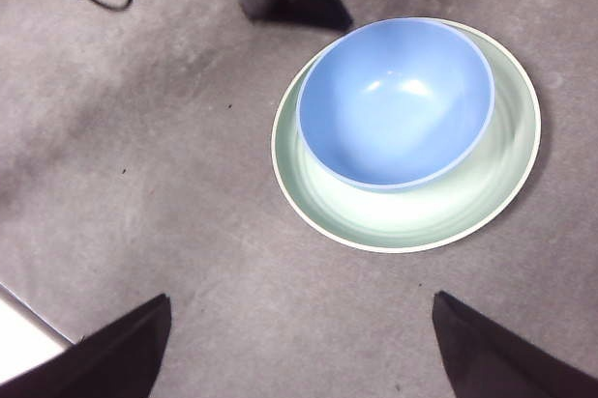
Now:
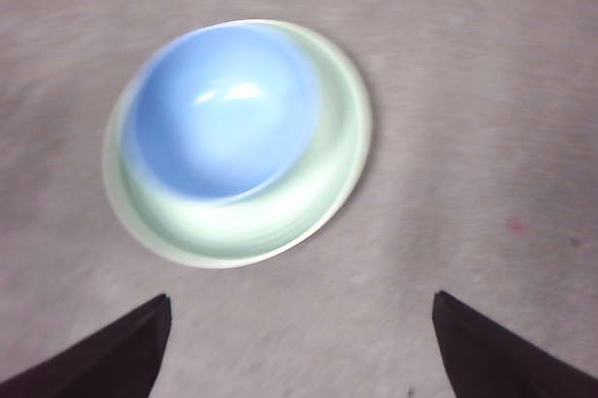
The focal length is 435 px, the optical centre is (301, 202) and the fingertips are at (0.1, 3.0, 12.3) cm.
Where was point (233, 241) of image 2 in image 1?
[373, 227]
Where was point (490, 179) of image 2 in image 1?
out of view
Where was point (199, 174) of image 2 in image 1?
[352, 157]
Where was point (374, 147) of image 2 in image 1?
[537, 169]
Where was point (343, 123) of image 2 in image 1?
[512, 136]
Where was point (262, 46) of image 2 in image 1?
[446, 46]
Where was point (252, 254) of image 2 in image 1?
[390, 244]
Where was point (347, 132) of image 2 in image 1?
[515, 147]
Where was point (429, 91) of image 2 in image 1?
out of view
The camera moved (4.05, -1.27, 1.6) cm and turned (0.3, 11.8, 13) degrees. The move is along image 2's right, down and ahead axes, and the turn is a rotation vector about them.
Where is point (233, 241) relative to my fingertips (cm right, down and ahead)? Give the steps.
Same point in image 1: (373, 227)
Lens distortion: small
Corrected for the turn = (373, 227) rotated by (-0.3, -11.8, -13) degrees = (287, 222)
Parallax in x = 287 − 233 = 54 px
Pixels from centre = 287 − 301 = -14 px
Depth = (focal length × move right − pixels from centre × move ahead) ÷ parallax = (435 × 4.05 − (-14) × 1.6) ÷ 54 = (1761.75 − (-22.4)) ÷ 54 = 1784.15 ÷ 54 = 33.0 cm
Right of the camera = (x − centre x) × depth ÷ focal length = (233 − 301) × 33.0 ÷ 435 = -5.2 cm
Down from the camera = (y − centre y) × depth ÷ focal length = (241 − 202) × 33.0 ÷ 435 = 3.0 cm
From the fingertips = (right, down, depth) − fingertips = (-5.2, 3.0, 33.0) − (0.1, 3.0, 12.3) = (-5.3, 0.0, 20.7) cm
Would the fingertips close on that exact spot? no
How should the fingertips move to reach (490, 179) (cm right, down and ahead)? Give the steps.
Same point in image 1: out of view, so can't triangulate
Depth ≈ 31.8 cm
Right of the camera = (x − centre x) × depth ÷ focal length = (490 − 301) × 31.8 ÷ 435 = 13.8 cm
Down from the camera = (y − centre y) × depth ÷ focal length = (179 − 202) × 31.8 ÷ 435 = -1.7 cm
From the fingertips = (right, down, depth) − fingertips = (13.8, -1.7, 31.8) − (0.1, 3.0, 12.3) = (13.7, -4.7, 19.5) cm
Would the fingertips close on that exact spot? no
